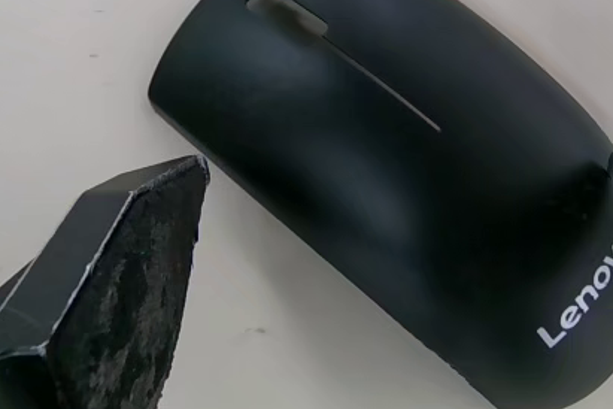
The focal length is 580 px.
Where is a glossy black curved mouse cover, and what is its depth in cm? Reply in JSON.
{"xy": [409, 142], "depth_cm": 10.4}
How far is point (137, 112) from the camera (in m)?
0.117
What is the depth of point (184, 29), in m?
0.113
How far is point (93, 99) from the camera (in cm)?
11.5
